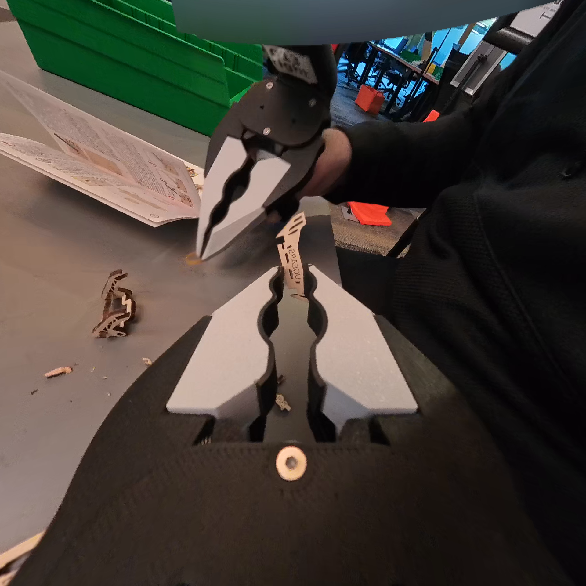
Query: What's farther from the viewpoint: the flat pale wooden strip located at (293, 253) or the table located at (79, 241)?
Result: The table.
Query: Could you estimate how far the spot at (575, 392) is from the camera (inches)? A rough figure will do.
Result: Approx. 5 inches.
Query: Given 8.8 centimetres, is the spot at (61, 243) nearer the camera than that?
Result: No.
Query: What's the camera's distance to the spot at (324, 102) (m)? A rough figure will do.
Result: Approx. 0.19 metres.
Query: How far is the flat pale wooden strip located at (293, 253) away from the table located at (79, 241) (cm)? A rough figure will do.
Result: Approx. 19 centimetres.
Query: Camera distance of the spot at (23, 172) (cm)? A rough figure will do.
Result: Approx. 23 centimetres.
